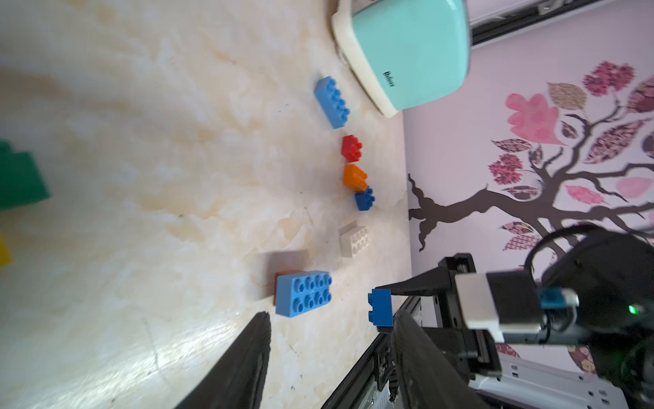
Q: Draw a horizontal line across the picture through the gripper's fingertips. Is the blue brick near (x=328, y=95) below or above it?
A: above
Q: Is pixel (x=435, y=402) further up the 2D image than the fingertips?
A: no
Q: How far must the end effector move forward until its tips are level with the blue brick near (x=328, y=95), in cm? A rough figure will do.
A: 28 centimeters
